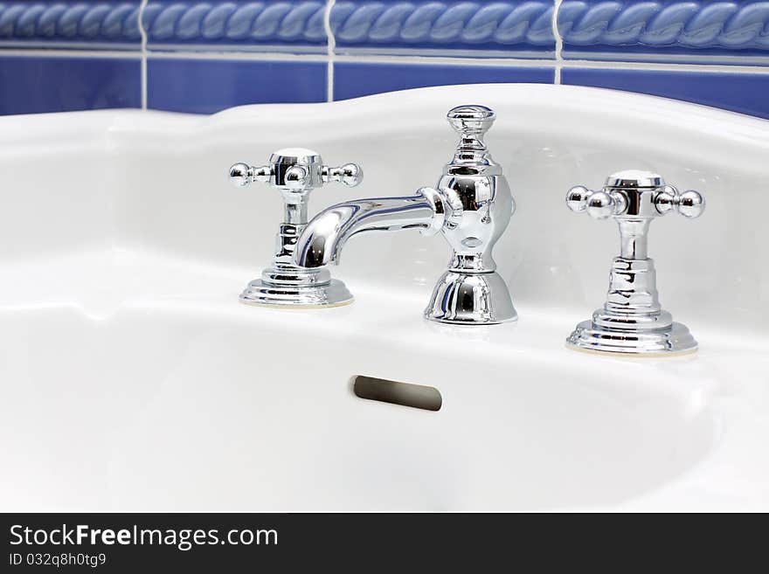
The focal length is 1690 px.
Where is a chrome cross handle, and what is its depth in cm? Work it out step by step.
Location: (633, 266)
Edge pixels: (631, 352), (634, 170)
Size in the image = sqrt((634 - 631)^2 + (352 - 170)^2) = 182 px
Real size: about 9.2 cm
Distance from the camera = focal length * real size / size in the image = 1690 * 9.2 / 182 = 85.4 cm
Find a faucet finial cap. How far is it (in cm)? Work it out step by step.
Location: (471, 119)
Edge pixels: (446, 118), (495, 119)
Size in the image = sqrt((495 - 446)^2 + (119 - 118)^2) = 49 px
Real size: about 2.6 cm
Distance from the camera = focal length * real size / size in the image = 1690 * 2.6 / 49 = 89.7 cm
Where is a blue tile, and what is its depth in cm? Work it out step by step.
Location: (425, 76)
Edge pixels: (334, 79), (552, 72)
Size in the image = sqrt((552 - 334)^2 + (79 - 72)^2) = 218 px
Real size: about 13.7 cm
Distance from the camera = focal length * real size / size in the image = 1690 * 13.7 / 218 = 106.2 cm
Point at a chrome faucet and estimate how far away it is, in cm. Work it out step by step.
Location: (430, 214)
Edge pixels: (294, 252), (512, 210)
Size in the image = sqrt((512 - 294)^2 + (252 - 210)^2) = 222 px
Real size: about 12.0 cm
Distance from the camera = focal length * real size / size in the image = 1690 * 12.0 / 222 = 91.4 cm
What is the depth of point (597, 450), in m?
0.834
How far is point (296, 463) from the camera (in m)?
0.931
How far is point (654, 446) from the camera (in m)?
0.807
